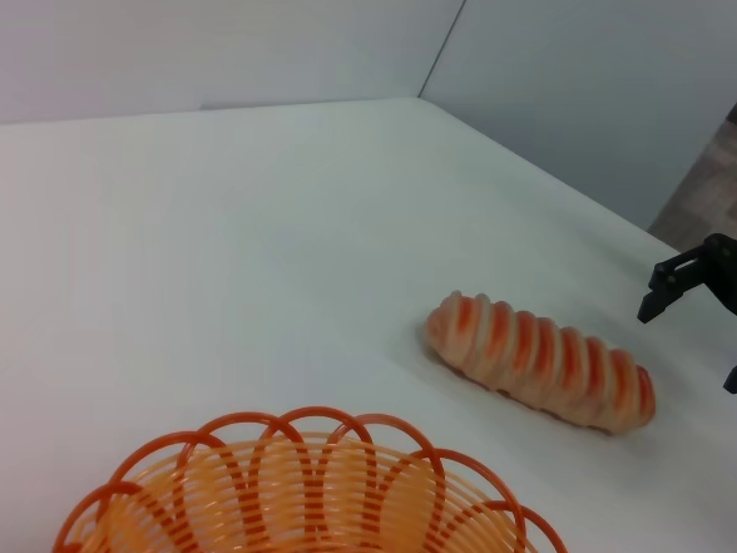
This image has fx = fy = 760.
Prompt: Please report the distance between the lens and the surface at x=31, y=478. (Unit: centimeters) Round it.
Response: 30 cm.

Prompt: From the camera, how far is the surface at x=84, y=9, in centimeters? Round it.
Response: 49 cm.

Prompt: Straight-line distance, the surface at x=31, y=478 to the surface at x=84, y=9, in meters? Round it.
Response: 0.32 m.

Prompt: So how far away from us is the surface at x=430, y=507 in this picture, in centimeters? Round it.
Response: 32 cm.

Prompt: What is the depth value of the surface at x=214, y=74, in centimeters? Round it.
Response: 63 cm.

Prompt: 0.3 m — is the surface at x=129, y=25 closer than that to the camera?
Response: No.

